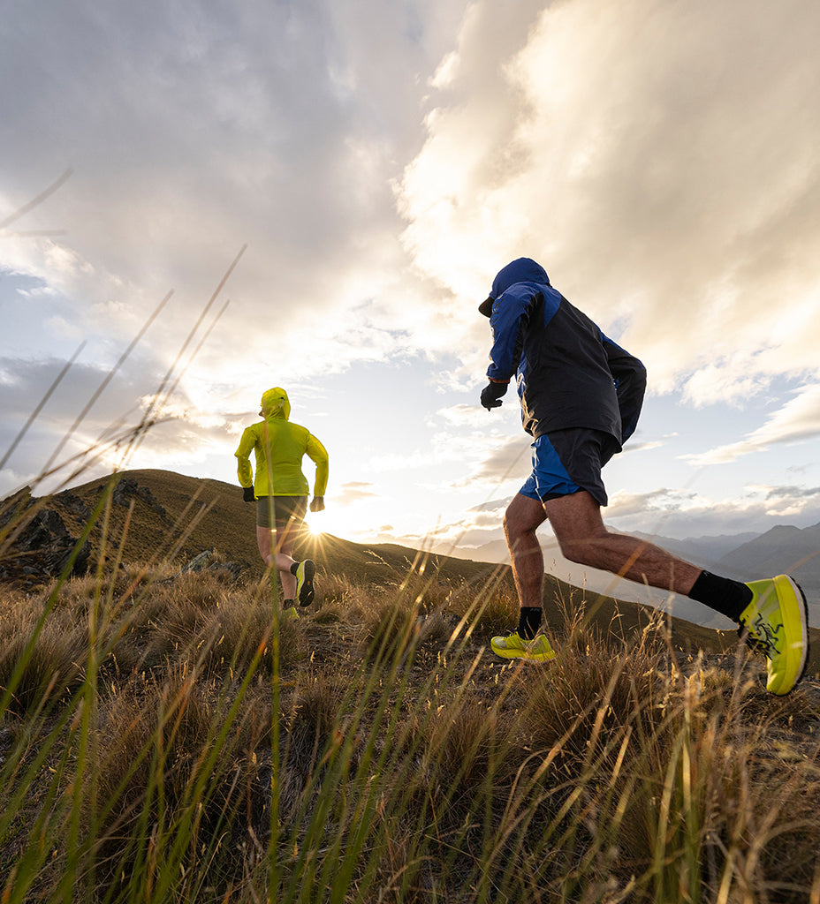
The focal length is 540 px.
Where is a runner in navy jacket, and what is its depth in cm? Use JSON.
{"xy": [573, 460], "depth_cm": 177.2}
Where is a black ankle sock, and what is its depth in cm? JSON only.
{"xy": [721, 594], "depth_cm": 161.0}
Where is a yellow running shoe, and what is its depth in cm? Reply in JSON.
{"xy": [778, 630], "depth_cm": 149.0}
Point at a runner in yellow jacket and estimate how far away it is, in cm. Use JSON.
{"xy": [283, 490], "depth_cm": 351.7}
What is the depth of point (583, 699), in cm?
142.6
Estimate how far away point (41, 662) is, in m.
1.908
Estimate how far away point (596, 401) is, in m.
1.856
